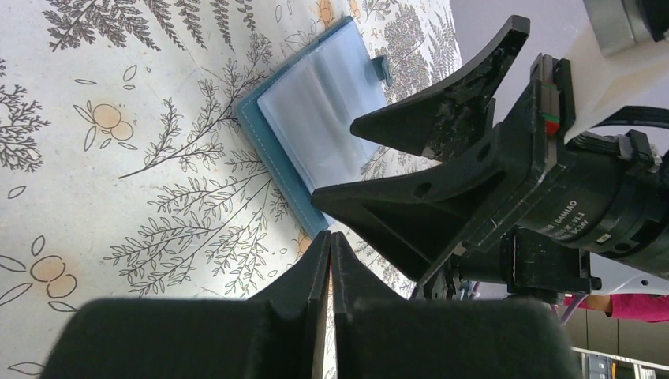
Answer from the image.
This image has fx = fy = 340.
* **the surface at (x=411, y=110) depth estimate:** 22.0 centimeters.
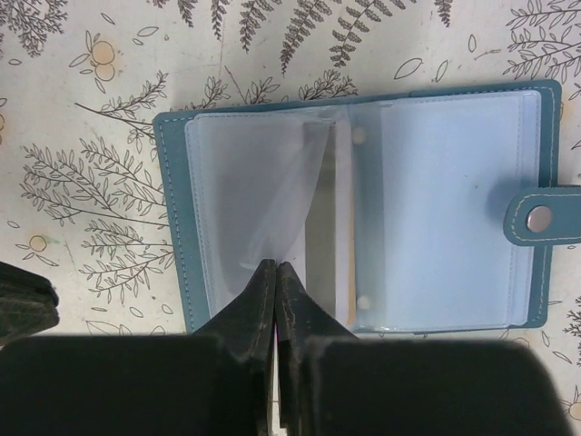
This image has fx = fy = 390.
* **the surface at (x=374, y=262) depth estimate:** 16.7 centimeters.
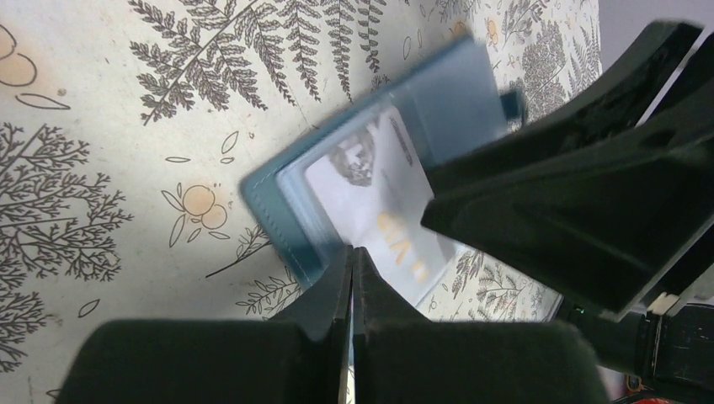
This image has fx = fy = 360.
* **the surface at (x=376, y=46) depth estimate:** 16.8 centimeters.
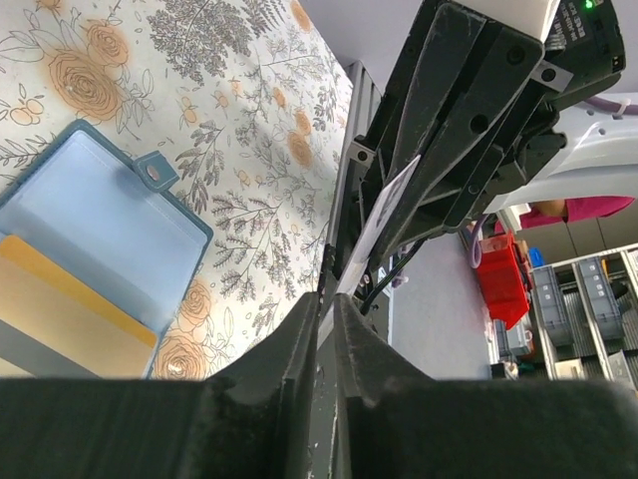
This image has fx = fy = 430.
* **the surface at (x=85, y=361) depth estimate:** 19.4 centimeters.
